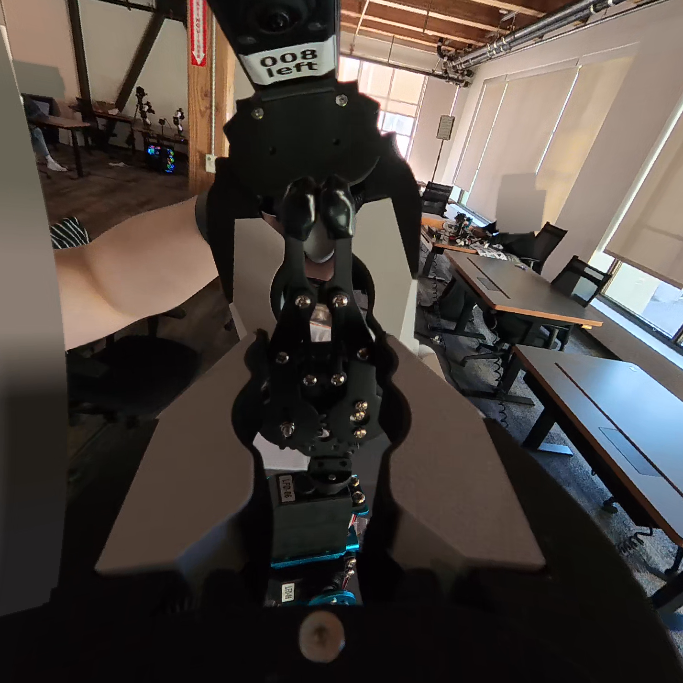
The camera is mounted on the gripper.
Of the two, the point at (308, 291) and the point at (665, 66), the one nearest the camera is the point at (308, 291).
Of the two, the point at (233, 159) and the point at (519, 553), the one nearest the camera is the point at (519, 553).
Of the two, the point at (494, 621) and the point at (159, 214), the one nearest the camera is the point at (494, 621).
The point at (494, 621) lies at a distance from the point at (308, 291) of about ten centimetres.
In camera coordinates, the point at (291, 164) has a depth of nineteen centimetres.
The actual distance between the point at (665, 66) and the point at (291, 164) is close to five hundred seventy-three centimetres.
